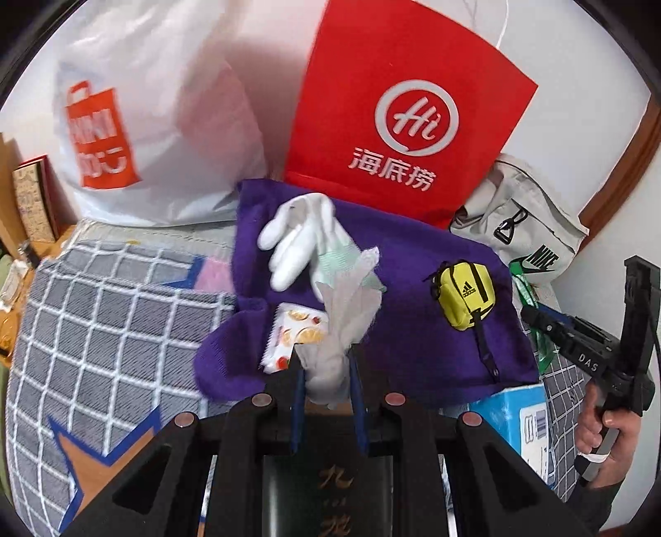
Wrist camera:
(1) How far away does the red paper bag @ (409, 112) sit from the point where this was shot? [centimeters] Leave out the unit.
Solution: 18.8
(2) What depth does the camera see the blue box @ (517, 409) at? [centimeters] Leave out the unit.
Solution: 16.5
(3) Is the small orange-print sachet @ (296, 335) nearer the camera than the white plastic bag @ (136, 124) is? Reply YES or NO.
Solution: NO
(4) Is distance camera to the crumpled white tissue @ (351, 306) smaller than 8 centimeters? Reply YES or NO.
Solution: NO
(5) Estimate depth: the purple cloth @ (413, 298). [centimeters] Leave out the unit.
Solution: 27.1
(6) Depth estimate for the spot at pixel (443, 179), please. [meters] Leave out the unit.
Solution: 0.251
